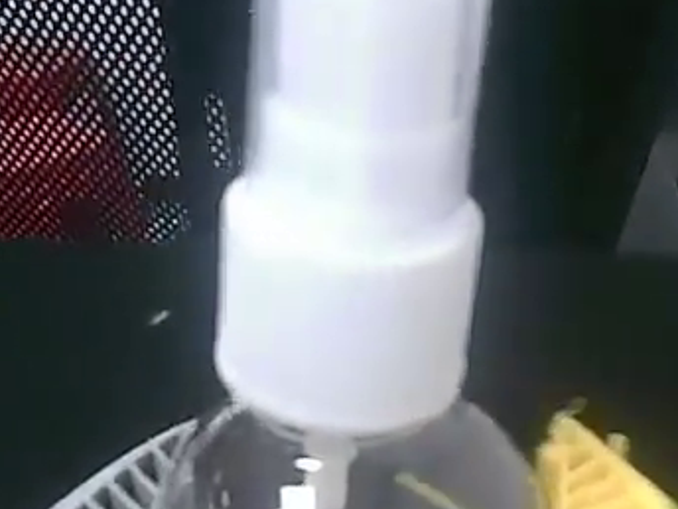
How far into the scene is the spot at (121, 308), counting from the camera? 324 millimeters, roughly.
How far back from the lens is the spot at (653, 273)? It's roughly 332 millimeters from the lens.
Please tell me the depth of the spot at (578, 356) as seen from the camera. Somewhere near 291 millimeters.
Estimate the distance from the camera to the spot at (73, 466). Roughly 250 millimeters.
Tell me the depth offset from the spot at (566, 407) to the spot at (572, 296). It's 52 millimeters deeper.
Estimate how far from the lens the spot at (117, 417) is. About 270 millimeters.
